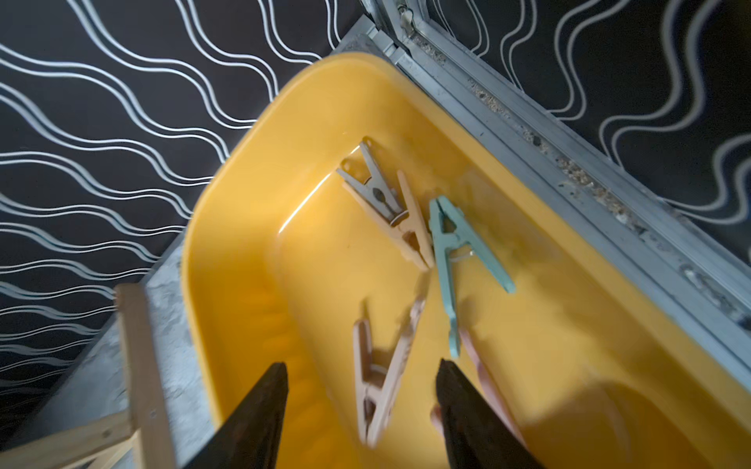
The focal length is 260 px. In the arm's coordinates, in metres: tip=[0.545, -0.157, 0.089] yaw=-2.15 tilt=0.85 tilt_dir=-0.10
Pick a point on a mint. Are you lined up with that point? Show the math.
Mint: pixel (451, 239)
Going straight down, the gripper lands at: (416, 355)
Gap right in the image: about 0.026 m
Gap up in the image: about 0.055 m
Image right, in the arm's axes = (cos(yaw), sin(yaw)) = (cos(-2.15), sin(-2.15)) = (-0.547, -0.837)
Image up, in the arm's axes = (-sin(yaw), cos(yaw)) = (0.837, -0.547)
Move = gap right * image right + gap up * image up = 0.026 * (-0.547, -0.837) + 0.055 * (0.837, -0.547) = (0.032, -0.052) m
Goal = tip + move = (0.545, -0.157) + (0.032, -0.052) = (0.577, -0.209) m
Length of the move = sqrt(0.032^2 + (-0.052)^2) = 0.061 m
Lined up (within 0.02 m)? 0.061 >= 0.02, so no
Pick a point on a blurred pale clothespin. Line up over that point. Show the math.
Blurred pale clothespin: pixel (396, 368)
Going straight down, the gripper lands at: (416, 355)
Gap right in the image: about -0.008 m
Gap up in the image: about -0.005 m
Image right, in the arm's axes = (cos(yaw), sin(yaw)) = (cos(-2.15), sin(-2.15)) = (-0.547, -0.837)
Image up, in the arm's axes = (-sin(yaw), cos(yaw)) = (0.837, -0.547)
Move = gap right * image right + gap up * image up = -0.008 * (-0.547, -0.837) + (-0.005) * (0.837, -0.547) = (0.000, 0.009) m
Goal = tip + move = (0.545, -0.157) + (0.000, 0.009) = (0.545, -0.148) m
Length of the move = sqrt(0.000^2 + 0.009^2) = 0.009 m
Lined up before moving (within 0.02 m)? 0.009 < 0.02, so yes
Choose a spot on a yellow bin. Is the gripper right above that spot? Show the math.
Yellow bin: pixel (228, 227)
Going straight down, the gripper lands at: (416, 355)
Gap right in the image: about -0.115 m
Gap up in the image: about 0.072 m
Image right, in the arm's axes = (cos(yaw), sin(yaw)) = (cos(-2.15), sin(-2.15)) = (-0.547, -0.837)
Image up, in the arm's axes = (-sin(yaw), cos(yaw)) = (0.837, -0.547)
Move = gap right * image right + gap up * image up = -0.115 * (-0.547, -0.837) + 0.072 * (0.837, -0.547) = (0.123, 0.057) m
Goal = tip + move = (0.545, -0.157) + (0.123, 0.057) = (0.668, -0.100) m
Length of the move = sqrt(0.123^2 + 0.057^2) = 0.136 m
Lined up (within 0.02 m)? 0.136 >= 0.02, so no
